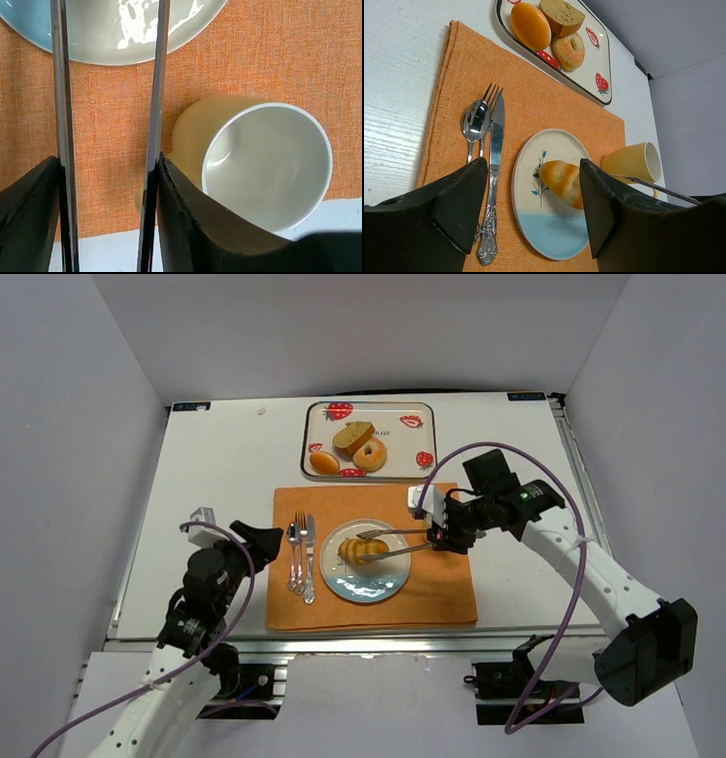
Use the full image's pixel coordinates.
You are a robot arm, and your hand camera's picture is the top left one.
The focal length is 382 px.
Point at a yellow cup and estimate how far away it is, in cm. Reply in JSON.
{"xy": [265, 161], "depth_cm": 27.0}
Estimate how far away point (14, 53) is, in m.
0.280
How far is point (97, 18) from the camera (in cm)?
27.9
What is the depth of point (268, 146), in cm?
26.7
